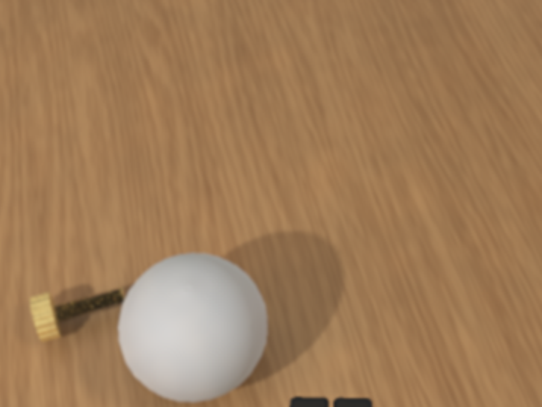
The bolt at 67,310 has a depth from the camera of 32.9 cm.
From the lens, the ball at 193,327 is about 27.9 cm away.
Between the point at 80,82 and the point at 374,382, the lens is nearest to the point at 374,382.
